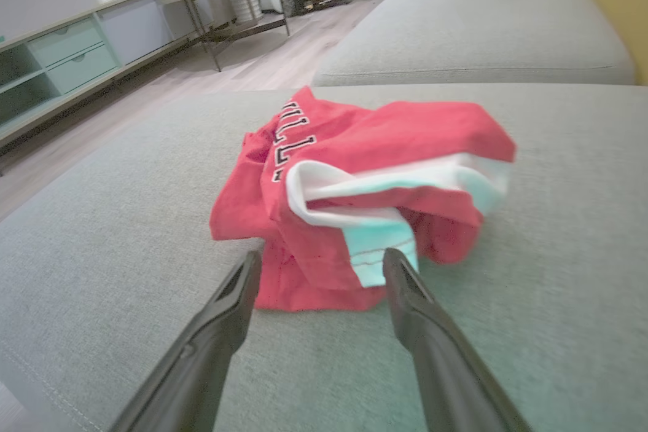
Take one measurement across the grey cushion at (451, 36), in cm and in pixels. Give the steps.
Actual size ≈ 49.1 cm
Opposite edges: (345, 37), (616, 36)
Apparent size = √((616 − 345)² + (37 − 36)²) = 271 px
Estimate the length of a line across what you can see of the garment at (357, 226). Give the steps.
Actual size ≈ 11.5 cm
Opposite edges: (350, 310), (369, 110)
Apparent size = √((369 − 350)² + (310 − 110)²) = 201 px
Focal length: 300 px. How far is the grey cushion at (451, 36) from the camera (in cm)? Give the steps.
Distance from the camera = focal length × actual size / apparent size = 300 × 49.1 / 271 = 54.4 cm
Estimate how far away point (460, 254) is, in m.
0.15
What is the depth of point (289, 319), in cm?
18.8
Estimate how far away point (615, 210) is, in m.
0.18
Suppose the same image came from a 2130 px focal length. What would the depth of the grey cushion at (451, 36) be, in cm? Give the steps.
Distance from the camera = focal length × actual size / apparent size = 2130 × 49.1 / 271 = 385.9 cm
